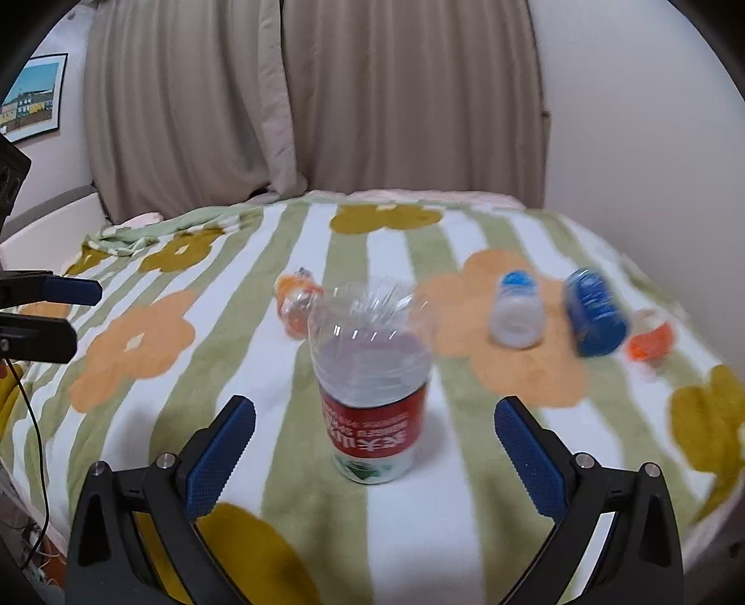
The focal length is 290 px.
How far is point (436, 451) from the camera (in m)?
0.171
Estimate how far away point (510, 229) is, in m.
0.446
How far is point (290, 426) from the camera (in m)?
0.194
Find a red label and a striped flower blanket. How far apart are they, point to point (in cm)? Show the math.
Red label: pixel (374, 428), depth ≈ 12.5 cm
Striped flower blanket: pixel (465, 512), depth ≈ 13.3 cm
Offset across the image ≈ 8.4 cm
Depth offset = 13.3 - 12.5 = 0.8 cm
Straight-line distance = √(offset across the image² + depth offset²) = √(8.4² + 0.8²) = 8.4 cm
